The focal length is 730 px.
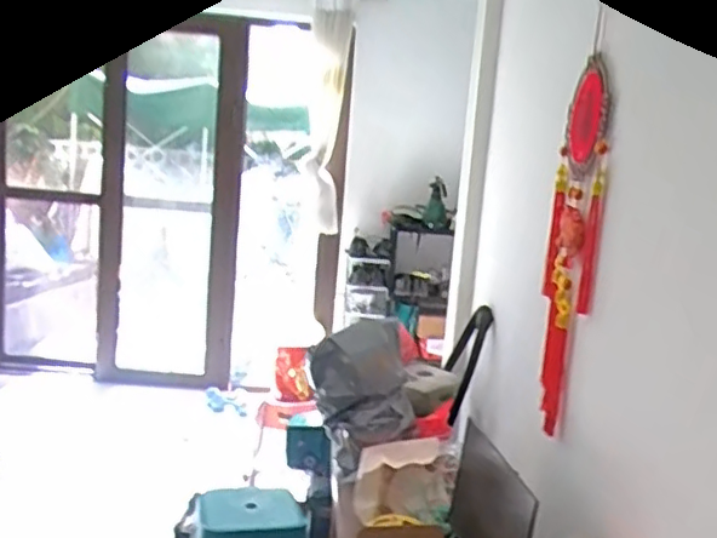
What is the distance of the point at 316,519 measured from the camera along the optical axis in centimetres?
249.5

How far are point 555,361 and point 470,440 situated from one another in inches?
10.93

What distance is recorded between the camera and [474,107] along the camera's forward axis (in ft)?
9.202

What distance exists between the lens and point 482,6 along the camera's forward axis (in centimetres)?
275.9

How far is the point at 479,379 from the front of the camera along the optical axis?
95.70 inches

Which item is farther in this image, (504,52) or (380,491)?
(504,52)

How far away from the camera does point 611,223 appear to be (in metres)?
1.523

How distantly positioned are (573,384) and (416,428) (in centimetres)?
70.0

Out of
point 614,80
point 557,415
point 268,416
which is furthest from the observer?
point 268,416

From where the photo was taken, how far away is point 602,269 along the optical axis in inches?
61.08

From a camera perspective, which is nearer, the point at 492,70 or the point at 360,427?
the point at 360,427

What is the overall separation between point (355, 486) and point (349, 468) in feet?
1.135

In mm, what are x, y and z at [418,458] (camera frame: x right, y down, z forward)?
(157, 498, 1929)

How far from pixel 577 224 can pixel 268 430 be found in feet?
5.245

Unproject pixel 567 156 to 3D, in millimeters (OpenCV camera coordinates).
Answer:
(488, -262, 1717)

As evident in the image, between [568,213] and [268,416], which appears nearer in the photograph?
[568,213]

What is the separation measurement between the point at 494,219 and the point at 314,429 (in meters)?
1.019

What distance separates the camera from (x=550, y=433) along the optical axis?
1.679 metres

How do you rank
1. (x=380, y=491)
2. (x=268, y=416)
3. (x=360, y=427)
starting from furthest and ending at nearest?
(x=268, y=416) > (x=360, y=427) > (x=380, y=491)

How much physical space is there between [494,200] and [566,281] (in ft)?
3.656

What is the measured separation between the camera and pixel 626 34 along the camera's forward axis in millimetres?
1501

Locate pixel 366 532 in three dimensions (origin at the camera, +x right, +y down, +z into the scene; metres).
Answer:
(0.017, 0.560, 1.562)

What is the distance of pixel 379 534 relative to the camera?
1.568 metres
